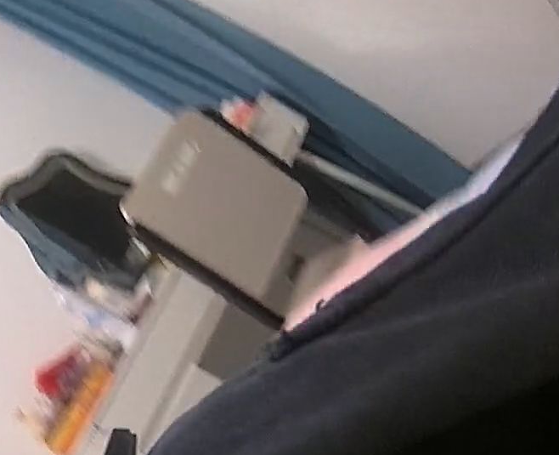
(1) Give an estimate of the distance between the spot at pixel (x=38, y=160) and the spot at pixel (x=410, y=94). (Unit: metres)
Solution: 1.25 m
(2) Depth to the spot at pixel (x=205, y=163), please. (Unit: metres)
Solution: 1.41 m
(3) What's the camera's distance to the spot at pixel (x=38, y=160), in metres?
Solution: 2.06 m
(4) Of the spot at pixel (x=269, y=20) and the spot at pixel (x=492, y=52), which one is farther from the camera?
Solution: the spot at pixel (x=269, y=20)
